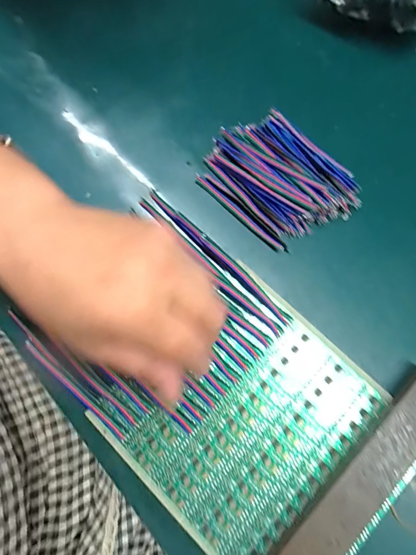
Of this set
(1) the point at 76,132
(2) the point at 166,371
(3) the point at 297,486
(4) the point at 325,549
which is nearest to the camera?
(2) the point at 166,371

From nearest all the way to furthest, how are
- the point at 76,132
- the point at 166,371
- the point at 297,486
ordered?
the point at 166,371
the point at 297,486
the point at 76,132

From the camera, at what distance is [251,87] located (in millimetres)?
551

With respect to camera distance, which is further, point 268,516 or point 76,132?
point 76,132

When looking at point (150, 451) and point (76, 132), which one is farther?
point (76, 132)

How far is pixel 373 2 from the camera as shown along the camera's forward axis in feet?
0.994

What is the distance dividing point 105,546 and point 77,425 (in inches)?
4.71

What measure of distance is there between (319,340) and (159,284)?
0.157m

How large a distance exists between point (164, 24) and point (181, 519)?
555 millimetres

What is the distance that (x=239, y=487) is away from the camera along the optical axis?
0.742 feet

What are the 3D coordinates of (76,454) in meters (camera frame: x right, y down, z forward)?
(-0.106, 0.142, 0.262)

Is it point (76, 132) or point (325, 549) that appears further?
point (76, 132)

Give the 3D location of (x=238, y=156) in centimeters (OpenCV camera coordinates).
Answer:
(2.6, -10.5, 28.3)

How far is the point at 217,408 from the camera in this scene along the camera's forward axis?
0.240 meters

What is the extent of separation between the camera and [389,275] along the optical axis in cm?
27.1

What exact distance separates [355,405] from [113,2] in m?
0.495

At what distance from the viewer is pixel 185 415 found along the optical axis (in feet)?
0.778

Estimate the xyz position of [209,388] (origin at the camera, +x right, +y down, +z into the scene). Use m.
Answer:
(0.001, 0.083, 0.243)

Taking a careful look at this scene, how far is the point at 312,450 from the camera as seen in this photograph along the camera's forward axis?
0.233 metres

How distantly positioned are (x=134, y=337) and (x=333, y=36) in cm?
40.8

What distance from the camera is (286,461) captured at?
23.0 centimetres

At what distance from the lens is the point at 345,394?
24.3 centimetres

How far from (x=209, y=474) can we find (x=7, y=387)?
0.170m
